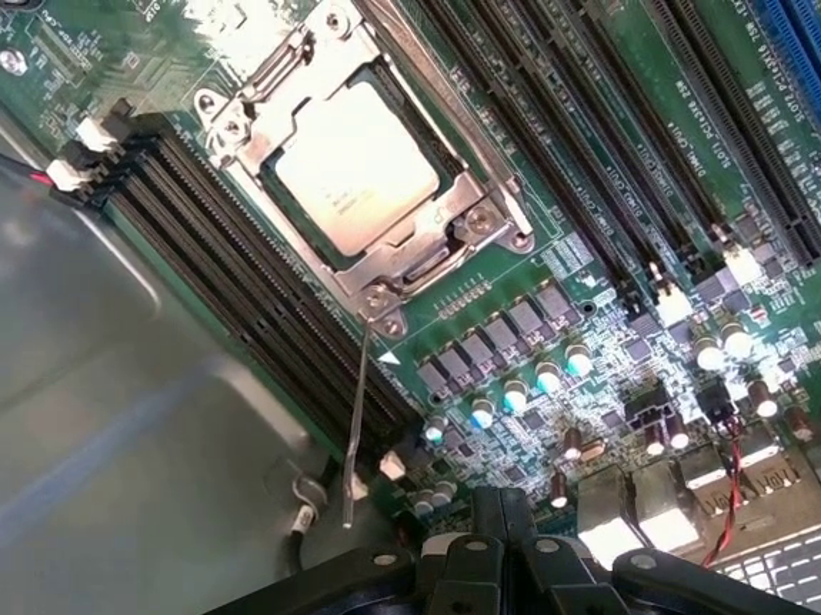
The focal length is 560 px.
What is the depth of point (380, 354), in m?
0.212
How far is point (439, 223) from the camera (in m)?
0.176
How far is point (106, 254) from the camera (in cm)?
20.3
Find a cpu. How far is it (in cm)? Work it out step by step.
Position in the image: (354, 164)
Edge pixels: (305, 107), (396, 221)
Apparent size = √((396 − 305)² + (221 − 107)²) = 146 px
Physical size ≈ 4.3 cm
Depth = focal length × physical size / apparent size = 560 × 4.3 / 146 = 16.5 cm
